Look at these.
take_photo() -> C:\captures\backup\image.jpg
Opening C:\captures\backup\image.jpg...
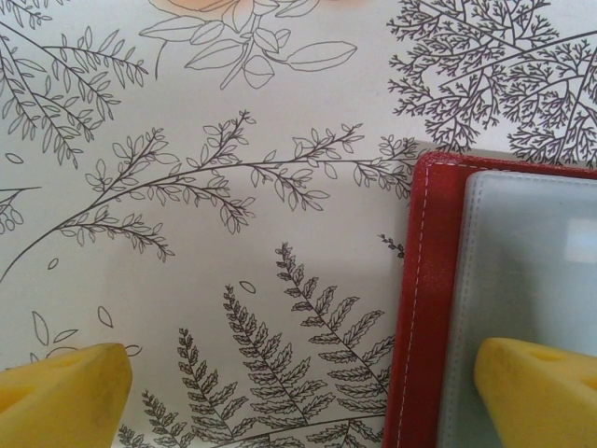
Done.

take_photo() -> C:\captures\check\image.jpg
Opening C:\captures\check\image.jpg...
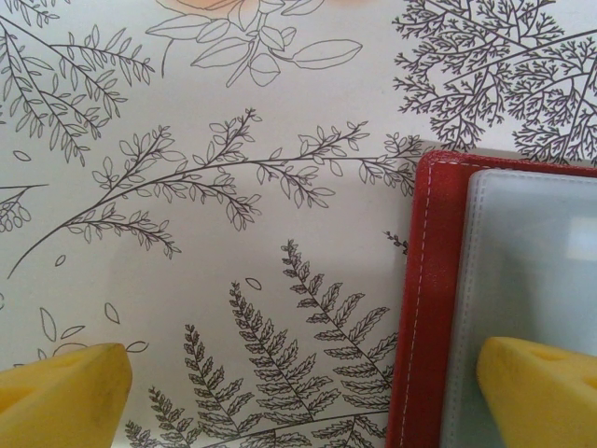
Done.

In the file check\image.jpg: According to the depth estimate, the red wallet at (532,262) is nine centimetres from the camera.
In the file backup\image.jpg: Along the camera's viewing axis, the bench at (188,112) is eleven centimetres out.
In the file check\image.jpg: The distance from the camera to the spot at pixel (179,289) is eleven centimetres.
